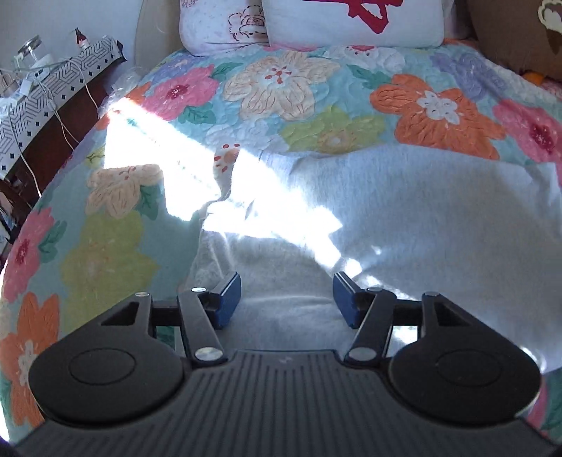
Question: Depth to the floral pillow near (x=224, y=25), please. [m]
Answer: 0.427 metres.

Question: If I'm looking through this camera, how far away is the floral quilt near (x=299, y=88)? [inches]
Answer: 12.6 inches.

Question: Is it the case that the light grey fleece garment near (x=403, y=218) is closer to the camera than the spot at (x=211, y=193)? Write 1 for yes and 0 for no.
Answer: 1

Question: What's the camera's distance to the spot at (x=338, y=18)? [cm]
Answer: 33.3 centimetres.

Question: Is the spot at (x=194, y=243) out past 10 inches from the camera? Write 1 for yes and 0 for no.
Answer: 0

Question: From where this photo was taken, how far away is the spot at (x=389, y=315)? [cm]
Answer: 7.9 centimetres.

